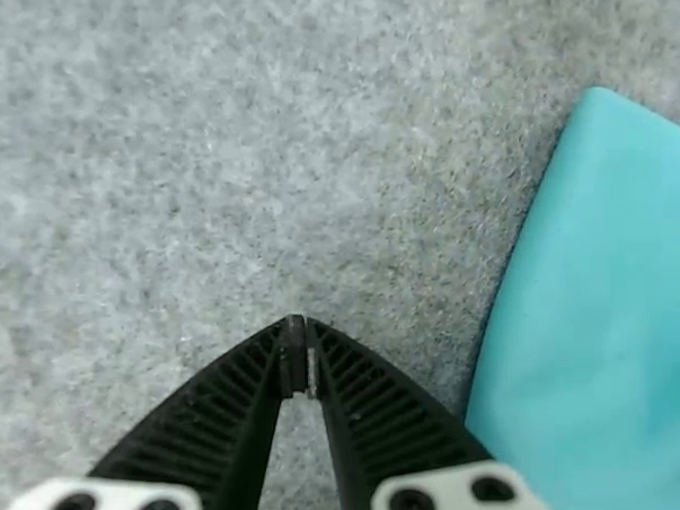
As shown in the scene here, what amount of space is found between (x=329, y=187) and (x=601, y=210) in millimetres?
73

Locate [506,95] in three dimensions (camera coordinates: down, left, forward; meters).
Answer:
(-0.040, -0.042, 0.131)

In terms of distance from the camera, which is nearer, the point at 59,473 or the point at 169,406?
the point at 169,406

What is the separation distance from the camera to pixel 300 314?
0.131 metres

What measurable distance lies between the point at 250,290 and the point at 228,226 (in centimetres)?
1.7

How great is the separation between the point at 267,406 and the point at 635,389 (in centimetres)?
10.4

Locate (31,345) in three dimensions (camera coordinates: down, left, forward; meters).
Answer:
(0.021, 0.073, 0.119)

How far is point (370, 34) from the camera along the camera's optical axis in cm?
12.2

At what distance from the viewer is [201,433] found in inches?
3.39

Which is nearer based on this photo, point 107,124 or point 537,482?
point 107,124

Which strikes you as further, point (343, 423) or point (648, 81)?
point (648, 81)

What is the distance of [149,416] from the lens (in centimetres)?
8.9

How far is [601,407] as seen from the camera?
141 millimetres

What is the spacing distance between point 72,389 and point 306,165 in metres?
0.078

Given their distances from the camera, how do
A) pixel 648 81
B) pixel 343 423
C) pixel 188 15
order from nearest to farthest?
pixel 343 423, pixel 188 15, pixel 648 81

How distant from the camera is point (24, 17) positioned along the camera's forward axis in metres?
0.108

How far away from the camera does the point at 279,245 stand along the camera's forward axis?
12.7 centimetres

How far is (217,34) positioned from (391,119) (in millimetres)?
45

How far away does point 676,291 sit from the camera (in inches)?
5.80

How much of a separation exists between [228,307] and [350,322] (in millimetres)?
32

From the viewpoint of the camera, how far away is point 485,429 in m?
0.138

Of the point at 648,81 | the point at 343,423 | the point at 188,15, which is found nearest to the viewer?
the point at 343,423

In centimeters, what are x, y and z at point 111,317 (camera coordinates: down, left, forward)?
(1.5, 5.5, 12.2)
